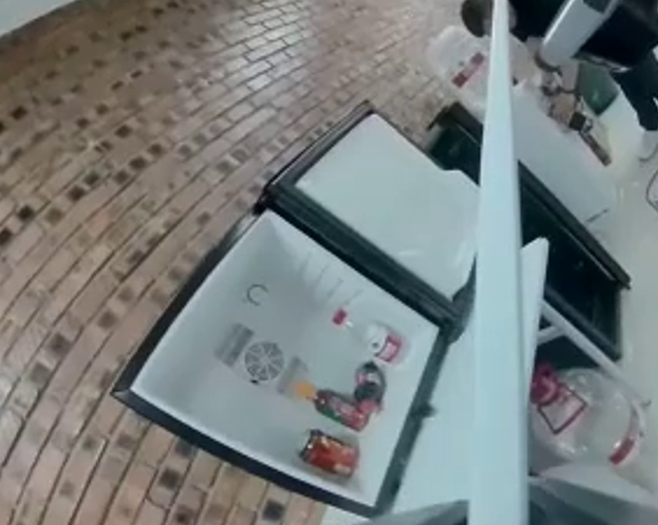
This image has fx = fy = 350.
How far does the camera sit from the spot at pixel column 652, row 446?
Roughly 625 millimetres.

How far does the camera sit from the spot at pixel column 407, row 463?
Roughly 579 millimetres.

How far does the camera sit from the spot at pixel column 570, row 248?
Roughly 1112 millimetres.

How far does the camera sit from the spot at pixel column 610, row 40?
Roughly 205 millimetres.

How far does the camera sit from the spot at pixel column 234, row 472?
Roughly 784 millimetres.

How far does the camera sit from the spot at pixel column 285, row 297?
Roughly 843 millimetres.

